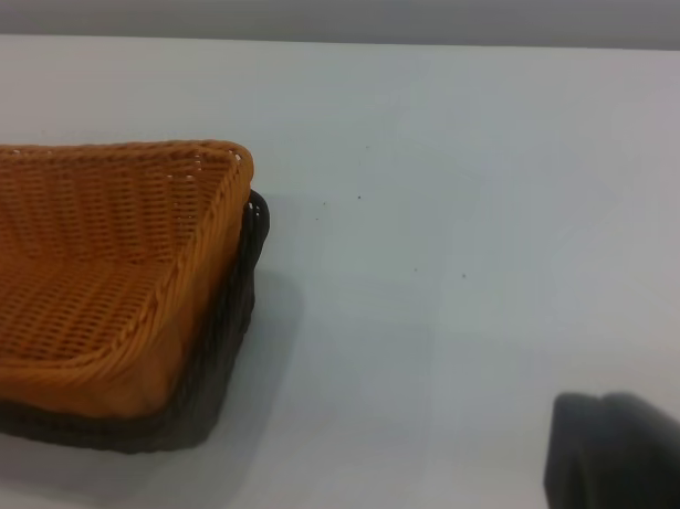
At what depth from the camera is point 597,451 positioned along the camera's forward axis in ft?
0.326

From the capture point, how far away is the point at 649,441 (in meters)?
0.103

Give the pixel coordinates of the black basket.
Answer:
(223, 353)

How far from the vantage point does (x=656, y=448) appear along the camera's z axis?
0.101 m

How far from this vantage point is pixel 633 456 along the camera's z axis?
9.7 cm

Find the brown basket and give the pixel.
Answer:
(95, 265)

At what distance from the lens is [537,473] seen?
29.6 centimetres
